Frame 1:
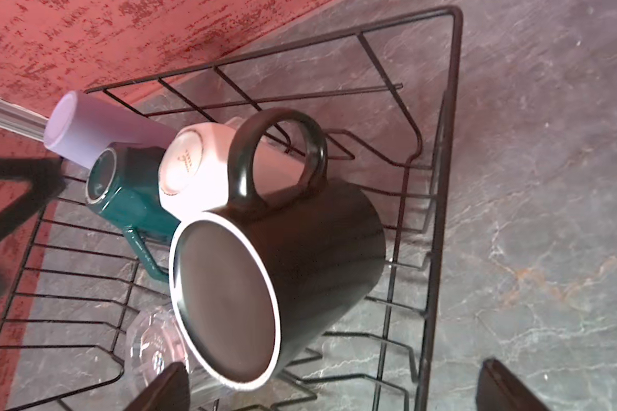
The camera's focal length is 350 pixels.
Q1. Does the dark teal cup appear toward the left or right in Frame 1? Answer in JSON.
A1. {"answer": "left"}

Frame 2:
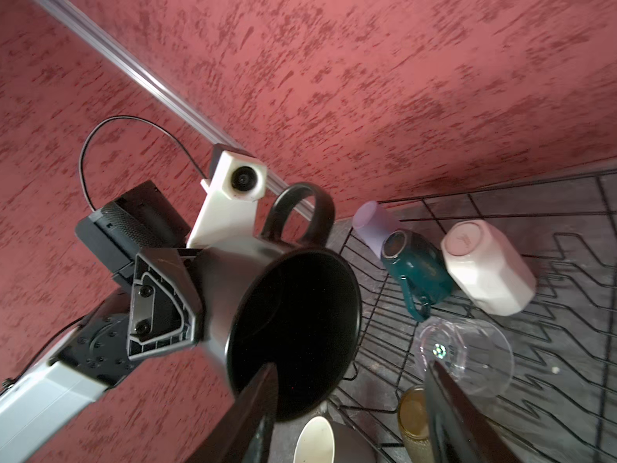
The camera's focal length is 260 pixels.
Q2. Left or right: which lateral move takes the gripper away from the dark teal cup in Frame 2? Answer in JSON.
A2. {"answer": "left"}

